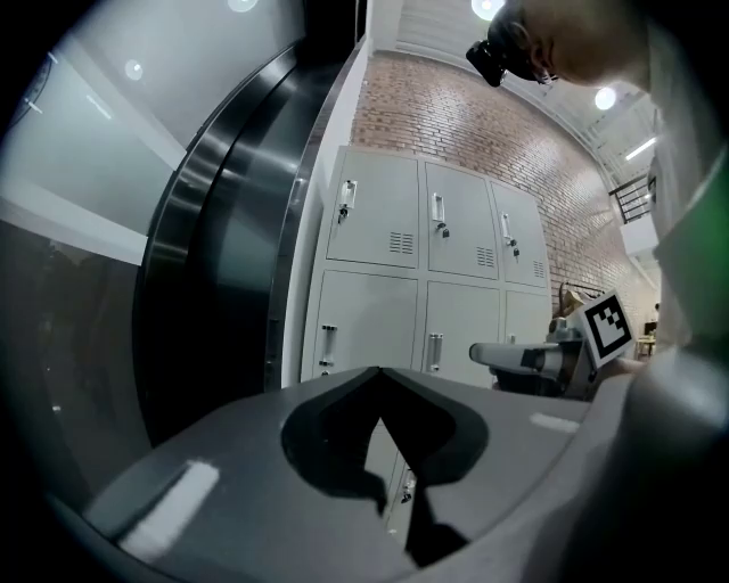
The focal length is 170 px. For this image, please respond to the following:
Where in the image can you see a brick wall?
[457, 113]

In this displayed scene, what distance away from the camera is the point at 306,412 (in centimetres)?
5.8

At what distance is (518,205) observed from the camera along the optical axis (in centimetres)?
52.8
